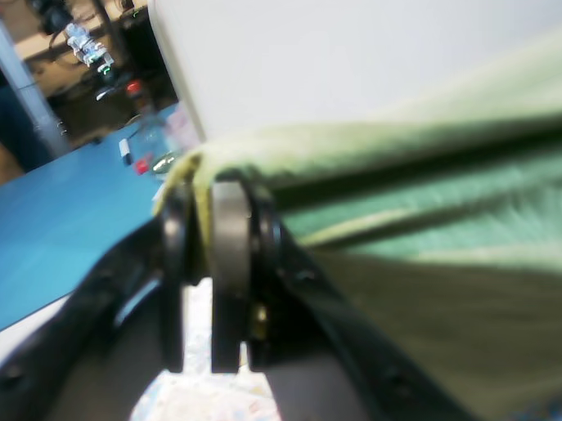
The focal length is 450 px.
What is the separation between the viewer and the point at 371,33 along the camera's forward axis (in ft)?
2.060

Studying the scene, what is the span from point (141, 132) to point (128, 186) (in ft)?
0.897

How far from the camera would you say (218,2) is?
1.783 feet

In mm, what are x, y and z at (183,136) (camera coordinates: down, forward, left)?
(-190, 1141, 255)

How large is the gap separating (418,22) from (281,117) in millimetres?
217

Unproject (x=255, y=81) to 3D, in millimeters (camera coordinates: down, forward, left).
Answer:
(-171, 605, 37)

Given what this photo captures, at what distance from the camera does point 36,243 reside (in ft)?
3.024

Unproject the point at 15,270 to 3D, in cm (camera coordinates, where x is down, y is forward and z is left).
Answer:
(12.6, 85.7, 55.6)

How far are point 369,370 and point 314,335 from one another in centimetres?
1.3

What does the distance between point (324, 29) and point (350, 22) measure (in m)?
0.036

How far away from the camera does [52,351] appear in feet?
0.202

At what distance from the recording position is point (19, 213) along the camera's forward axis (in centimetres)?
104.9

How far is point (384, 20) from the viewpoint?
2.049 ft

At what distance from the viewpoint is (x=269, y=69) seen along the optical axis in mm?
604

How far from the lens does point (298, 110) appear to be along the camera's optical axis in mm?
647

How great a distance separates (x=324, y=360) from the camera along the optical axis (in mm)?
73
